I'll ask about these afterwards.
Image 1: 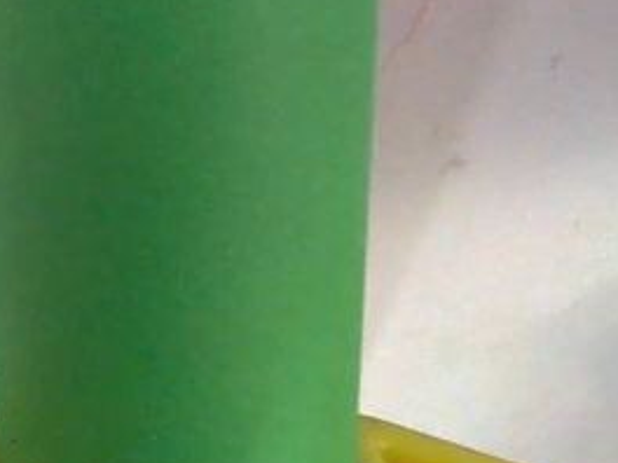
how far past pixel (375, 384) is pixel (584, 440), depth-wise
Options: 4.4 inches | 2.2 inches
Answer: 2.2 inches
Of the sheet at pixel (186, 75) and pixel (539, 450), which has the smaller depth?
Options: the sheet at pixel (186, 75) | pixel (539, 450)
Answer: the sheet at pixel (186, 75)
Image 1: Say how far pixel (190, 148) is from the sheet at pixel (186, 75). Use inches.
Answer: 0.2 inches.
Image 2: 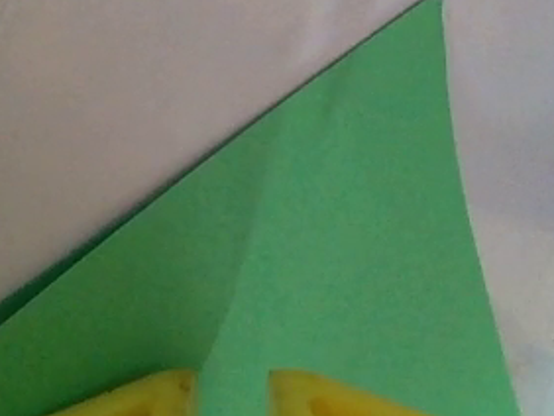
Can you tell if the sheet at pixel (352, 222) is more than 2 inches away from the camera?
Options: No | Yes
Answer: Yes
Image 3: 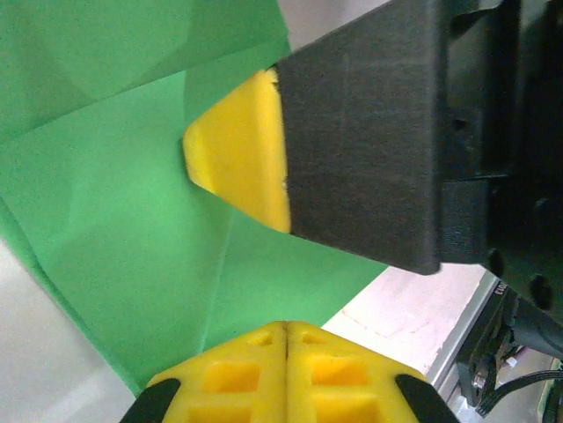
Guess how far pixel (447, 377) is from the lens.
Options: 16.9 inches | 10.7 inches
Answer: 10.7 inches
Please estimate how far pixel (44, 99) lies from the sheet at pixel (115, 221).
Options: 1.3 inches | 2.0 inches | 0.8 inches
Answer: 1.3 inches
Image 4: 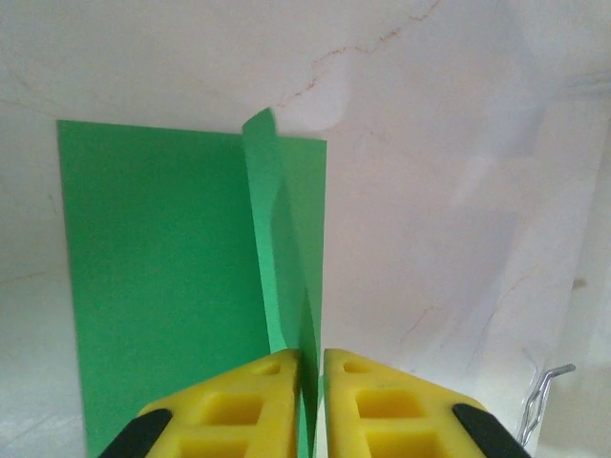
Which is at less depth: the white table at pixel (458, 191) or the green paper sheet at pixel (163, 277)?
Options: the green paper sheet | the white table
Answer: the green paper sheet
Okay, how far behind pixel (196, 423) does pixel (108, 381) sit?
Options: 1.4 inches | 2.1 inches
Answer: 2.1 inches
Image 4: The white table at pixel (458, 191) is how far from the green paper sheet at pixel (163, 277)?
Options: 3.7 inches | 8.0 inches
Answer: 8.0 inches
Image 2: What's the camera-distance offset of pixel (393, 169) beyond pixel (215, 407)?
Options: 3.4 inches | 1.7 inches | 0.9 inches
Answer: 0.9 inches
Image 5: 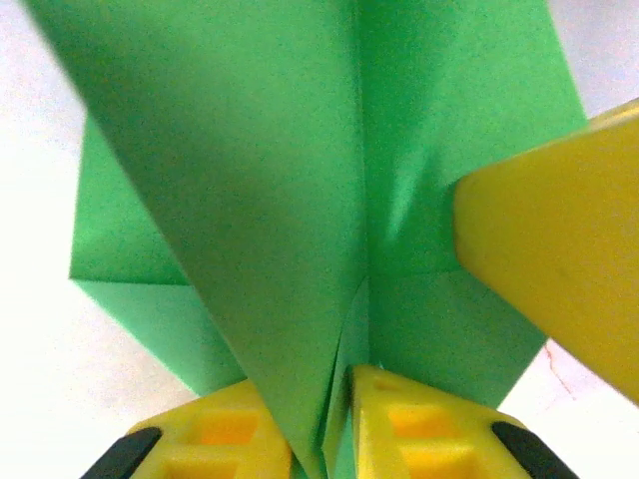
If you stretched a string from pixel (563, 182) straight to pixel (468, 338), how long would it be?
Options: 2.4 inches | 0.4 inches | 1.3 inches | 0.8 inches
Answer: 1.3 inches
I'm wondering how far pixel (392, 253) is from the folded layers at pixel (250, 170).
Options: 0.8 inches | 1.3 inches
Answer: 1.3 inches
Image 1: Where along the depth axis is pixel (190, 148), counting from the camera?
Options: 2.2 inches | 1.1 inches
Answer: 2.2 inches
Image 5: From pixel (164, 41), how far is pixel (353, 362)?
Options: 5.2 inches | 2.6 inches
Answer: 2.6 inches
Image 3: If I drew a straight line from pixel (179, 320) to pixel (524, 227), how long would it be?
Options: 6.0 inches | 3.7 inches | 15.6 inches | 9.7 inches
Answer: 3.7 inches
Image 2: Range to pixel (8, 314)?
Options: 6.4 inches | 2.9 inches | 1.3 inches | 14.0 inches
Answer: 2.9 inches
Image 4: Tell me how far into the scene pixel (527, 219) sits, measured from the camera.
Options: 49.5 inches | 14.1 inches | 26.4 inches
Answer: 14.1 inches
